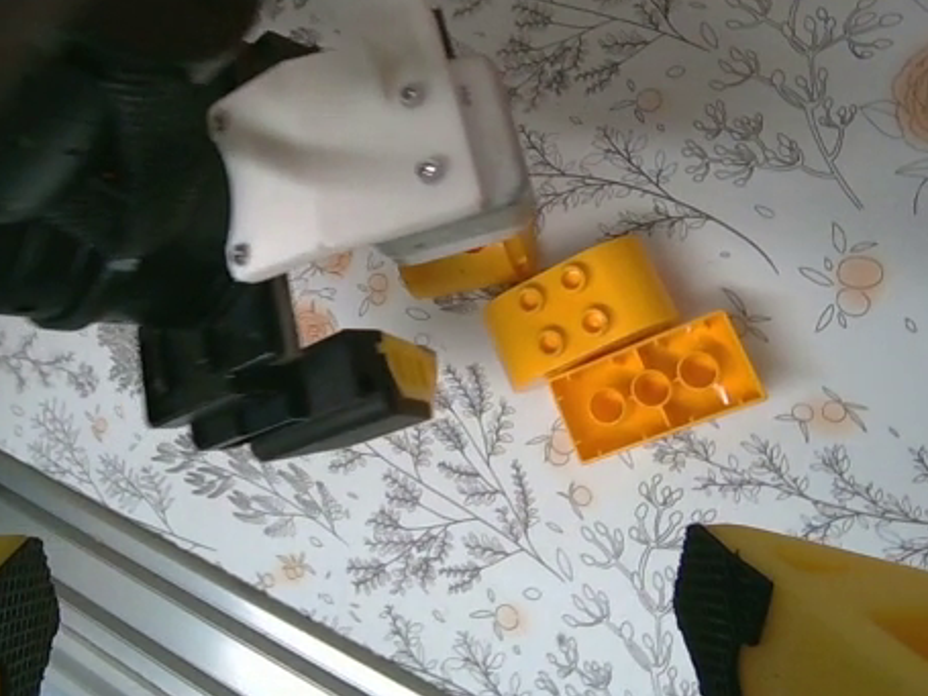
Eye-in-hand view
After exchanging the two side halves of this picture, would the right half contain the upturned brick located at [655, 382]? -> no
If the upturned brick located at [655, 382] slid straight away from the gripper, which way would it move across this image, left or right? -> right
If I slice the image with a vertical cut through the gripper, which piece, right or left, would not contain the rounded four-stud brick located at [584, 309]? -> left
